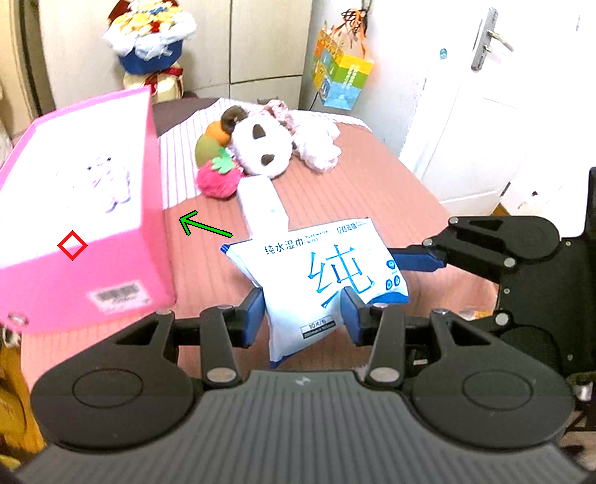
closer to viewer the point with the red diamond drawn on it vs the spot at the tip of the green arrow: the point with the red diamond drawn on it
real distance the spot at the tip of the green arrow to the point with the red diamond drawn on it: 17.4 cm
